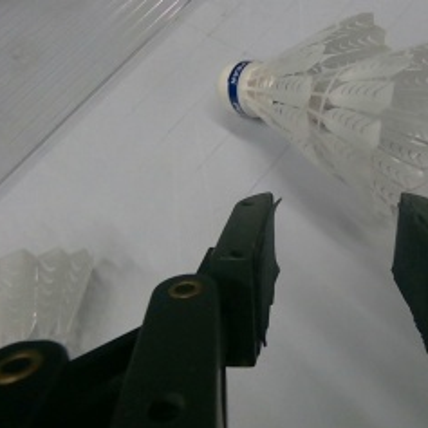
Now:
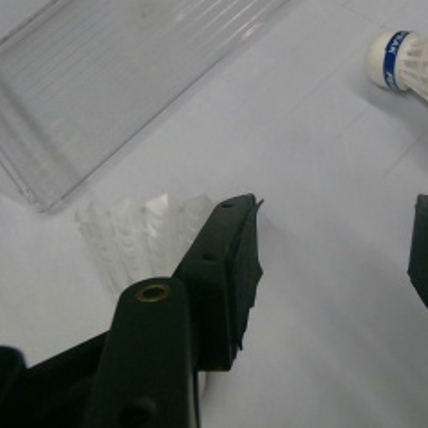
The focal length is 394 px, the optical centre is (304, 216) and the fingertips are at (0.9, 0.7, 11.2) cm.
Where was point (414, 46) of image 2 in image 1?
[254, 75]
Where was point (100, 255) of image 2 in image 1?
out of view
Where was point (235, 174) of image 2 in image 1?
[101, 215]
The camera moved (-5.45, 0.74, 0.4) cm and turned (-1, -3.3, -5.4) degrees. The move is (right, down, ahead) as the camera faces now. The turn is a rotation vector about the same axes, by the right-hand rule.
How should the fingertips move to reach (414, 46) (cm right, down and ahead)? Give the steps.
Match in image 1: (254, 75)
Lens distortion: small
Corrected for the turn = (254, 75) rotated by (1, 3.3, 5.4) degrees = (290, 65)
Shift in x = 290 - 414 = -124 px
Pixels from centre = 290 - 304 = -14 px
Depth = (focal length × move right - pixels from centre × move ahead) / shift = (394 × (-5.45) - (-14) × 0.4) / (-124) = (-2147.3 - (-5.6)) / (-124) = -2141.7 / (-124) = 17.3 cm
Right of the camera = (x - centre x) × depth / focal length = (414 - 304) × 17.3 / 394 = 4.8 cm
Down from the camera = (y - centre y) × depth / focal length = (46 - 216) × 17.3 / 394 = -7.5 cm
From the fingertips = (right, down, depth) - fingertips = (4.8, -7.5, 17.3) - (0.9, 0.7, 11.2) = (3.9, -8.2, 6.1) cm
Between the fingers? no
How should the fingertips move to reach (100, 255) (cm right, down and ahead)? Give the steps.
Match in image 1: out of view, so can't triangulate
Depth by eye ≈ 13.4 cm
Right of the camera = (x - centre x) × depth / focal length = (100 - 304) × 13.4 / 394 = -6.9 cm
Down from the camera = (y - centre y) × depth / focal length = (255 - 216) × 13.4 / 394 = 1.3 cm
From the fingertips = (right, down, depth) - fingertips = (-6.9, 1.3, 13.4) - (0.9, 0.7, 11.2) = (-7.8, 0.6, 2.2) cm
Between the fingers? no
